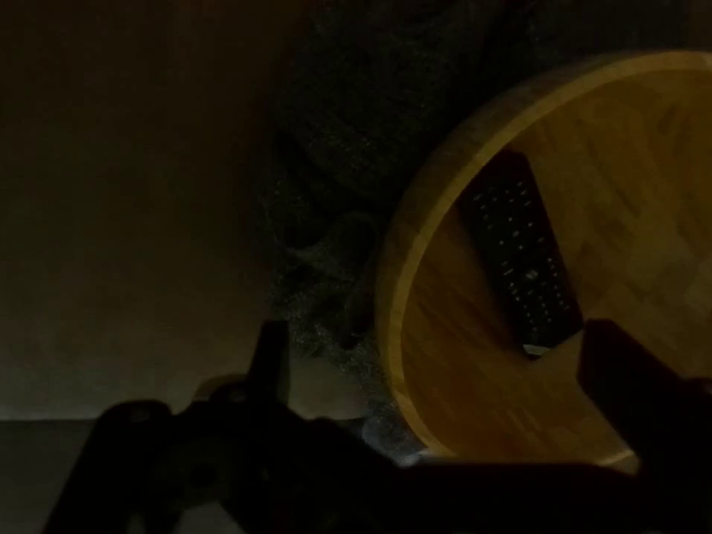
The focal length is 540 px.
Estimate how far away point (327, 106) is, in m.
0.341
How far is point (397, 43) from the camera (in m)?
0.315
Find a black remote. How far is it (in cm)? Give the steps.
Position in the image: (502, 210)
Endpoints: (484, 267), (555, 241)
Size in the image = √((555 − 484)² + (267 − 241)²) = 76 px
True size ≈ 4.9 cm
Depth = focal length × true size ÷ size in the image = 540 × 4.9 ÷ 76 = 34.8 cm
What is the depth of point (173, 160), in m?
0.402
